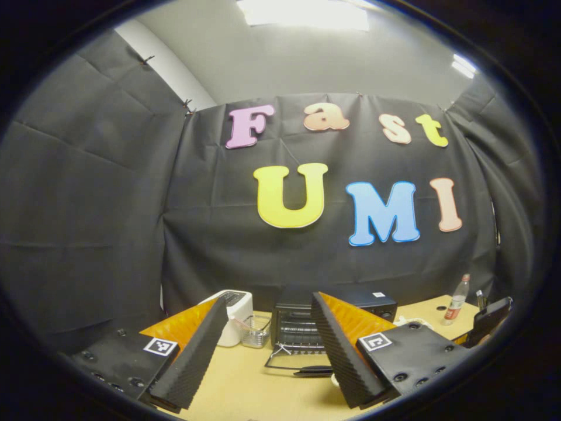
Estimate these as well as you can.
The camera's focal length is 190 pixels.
- What's the depth of the black electric oven at (298, 318) in this frame in inches? Number only.
= 23.2
- What's the depth of the surface at (399, 154) in this frame in inches? Number only.
= 32.1
- What's the depth of the white appliance at (235, 311) in this frame in inches? Number only.
= 18.4
